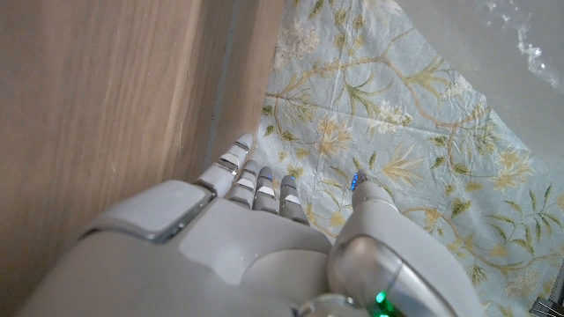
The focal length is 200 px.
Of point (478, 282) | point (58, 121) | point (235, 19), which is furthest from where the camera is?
point (478, 282)

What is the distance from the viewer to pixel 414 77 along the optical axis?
456 millimetres

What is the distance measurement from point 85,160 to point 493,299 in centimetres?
88.7

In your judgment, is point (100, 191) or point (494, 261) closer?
point (100, 191)

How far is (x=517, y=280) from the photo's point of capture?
53.2 centimetres

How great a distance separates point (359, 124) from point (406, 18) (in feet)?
0.763

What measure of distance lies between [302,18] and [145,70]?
46.0cm

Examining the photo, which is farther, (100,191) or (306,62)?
(306,62)

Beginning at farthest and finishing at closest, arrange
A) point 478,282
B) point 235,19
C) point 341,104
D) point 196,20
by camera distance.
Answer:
point 478,282 → point 341,104 → point 235,19 → point 196,20

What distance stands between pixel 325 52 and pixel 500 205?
0.562 metres

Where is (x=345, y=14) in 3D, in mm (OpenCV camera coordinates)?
(140, -330, 463)

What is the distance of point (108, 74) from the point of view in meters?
0.119

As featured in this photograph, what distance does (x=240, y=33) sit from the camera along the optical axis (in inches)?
11.24

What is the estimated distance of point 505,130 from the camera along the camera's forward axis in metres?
0.456

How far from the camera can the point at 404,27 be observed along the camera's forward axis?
444 millimetres

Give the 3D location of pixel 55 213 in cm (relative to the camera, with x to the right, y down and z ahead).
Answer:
(-12.6, 2.4, 10.7)

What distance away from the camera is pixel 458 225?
516 millimetres

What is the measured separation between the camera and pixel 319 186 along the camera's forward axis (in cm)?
52.9

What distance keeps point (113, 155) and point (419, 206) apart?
611 millimetres

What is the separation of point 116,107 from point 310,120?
0.422 meters

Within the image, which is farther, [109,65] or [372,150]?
[372,150]

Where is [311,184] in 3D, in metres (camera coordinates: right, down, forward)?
(0.070, 0.048, 0.530)

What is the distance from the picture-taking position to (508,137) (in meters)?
0.459
